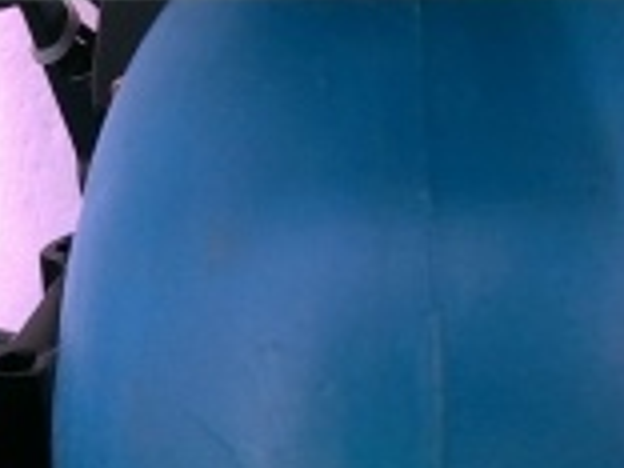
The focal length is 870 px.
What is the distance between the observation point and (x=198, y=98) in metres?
0.072

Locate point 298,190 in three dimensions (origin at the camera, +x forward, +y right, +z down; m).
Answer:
(0.066, -0.001, -0.003)

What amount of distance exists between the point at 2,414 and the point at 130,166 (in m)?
0.029

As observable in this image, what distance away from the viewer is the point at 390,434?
62mm

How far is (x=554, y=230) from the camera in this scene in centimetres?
6.5

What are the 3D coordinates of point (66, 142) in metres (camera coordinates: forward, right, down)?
(0.270, -0.077, -0.028)

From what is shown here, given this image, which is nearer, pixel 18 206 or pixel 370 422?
pixel 370 422

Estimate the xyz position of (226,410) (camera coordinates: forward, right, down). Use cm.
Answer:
(6.3, -0.6, 1.3)

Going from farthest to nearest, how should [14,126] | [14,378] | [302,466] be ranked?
[14,126], [14,378], [302,466]

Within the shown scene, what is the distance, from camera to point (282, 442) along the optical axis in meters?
0.062

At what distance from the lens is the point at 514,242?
0.065 m

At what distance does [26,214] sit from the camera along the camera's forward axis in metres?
0.277

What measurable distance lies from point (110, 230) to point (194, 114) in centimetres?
1.2

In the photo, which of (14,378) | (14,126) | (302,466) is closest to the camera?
(302,466)

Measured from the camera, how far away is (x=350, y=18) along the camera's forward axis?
0.228ft

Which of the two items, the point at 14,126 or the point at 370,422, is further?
the point at 14,126

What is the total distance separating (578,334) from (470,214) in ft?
0.038

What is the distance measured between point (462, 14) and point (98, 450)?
0.045 metres

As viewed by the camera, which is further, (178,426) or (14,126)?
(14,126)

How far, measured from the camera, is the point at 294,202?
0.216 ft

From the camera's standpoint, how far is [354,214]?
65mm
